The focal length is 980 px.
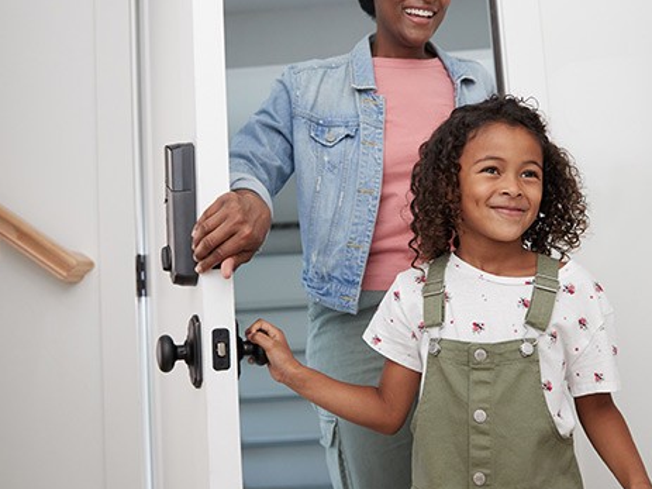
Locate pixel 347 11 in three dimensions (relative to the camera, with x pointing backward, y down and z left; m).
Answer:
(-3.45, -0.82, -0.07)

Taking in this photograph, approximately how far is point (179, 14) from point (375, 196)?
45cm

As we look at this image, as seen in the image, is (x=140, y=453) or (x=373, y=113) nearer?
(x=373, y=113)

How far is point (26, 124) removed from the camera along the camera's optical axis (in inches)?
83.7

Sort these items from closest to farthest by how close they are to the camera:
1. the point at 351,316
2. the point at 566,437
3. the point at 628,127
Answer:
the point at 566,437 < the point at 351,316 < the point at 628,127

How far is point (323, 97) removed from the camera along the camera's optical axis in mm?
1613

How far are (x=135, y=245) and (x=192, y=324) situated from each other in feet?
3.25

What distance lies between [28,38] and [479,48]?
68.6 inches

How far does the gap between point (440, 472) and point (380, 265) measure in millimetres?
410

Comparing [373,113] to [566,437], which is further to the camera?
[373,113]

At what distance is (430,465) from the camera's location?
1.22 meters

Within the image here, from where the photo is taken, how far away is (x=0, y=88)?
7.00 ft

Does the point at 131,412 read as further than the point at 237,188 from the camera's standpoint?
Yes

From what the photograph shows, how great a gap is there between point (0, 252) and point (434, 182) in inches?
45.1

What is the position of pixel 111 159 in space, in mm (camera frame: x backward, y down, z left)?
(-2102, -180, 453)

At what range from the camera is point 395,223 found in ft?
5.07

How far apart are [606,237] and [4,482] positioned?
4.30 ft

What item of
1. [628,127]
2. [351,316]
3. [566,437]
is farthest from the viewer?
[628,127]

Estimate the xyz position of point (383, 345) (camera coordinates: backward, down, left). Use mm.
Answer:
(-1283, 132, -76)

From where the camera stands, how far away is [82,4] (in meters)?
2.14

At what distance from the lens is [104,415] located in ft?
6.76

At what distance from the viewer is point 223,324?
3.42 ft

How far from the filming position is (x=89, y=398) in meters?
2.07
